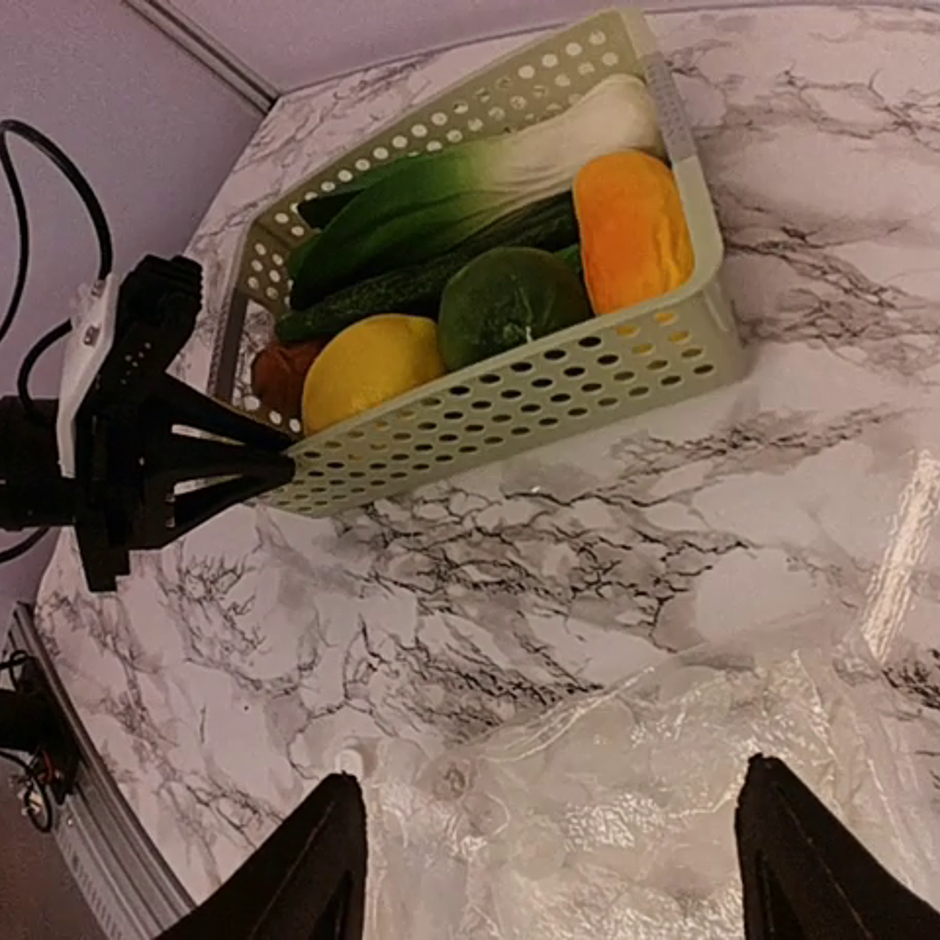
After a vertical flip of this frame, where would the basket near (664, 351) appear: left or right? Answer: Right.
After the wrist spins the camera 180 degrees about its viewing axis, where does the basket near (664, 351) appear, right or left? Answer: Left.
